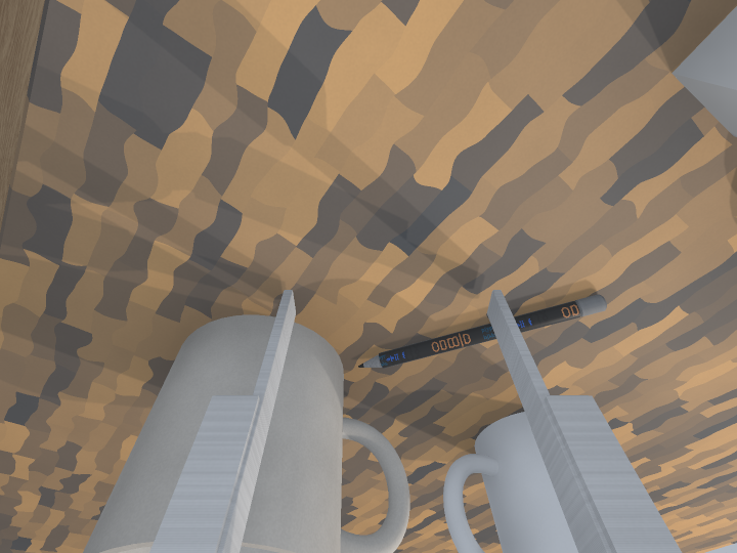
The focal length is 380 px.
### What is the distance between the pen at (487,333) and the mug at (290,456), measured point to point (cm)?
9.9 cm

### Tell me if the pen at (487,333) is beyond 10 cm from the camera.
Yes

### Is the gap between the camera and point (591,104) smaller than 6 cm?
No

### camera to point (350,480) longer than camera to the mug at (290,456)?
Yes

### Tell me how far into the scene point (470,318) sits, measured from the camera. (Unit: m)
0.176 m

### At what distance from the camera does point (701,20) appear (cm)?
10.8 cm

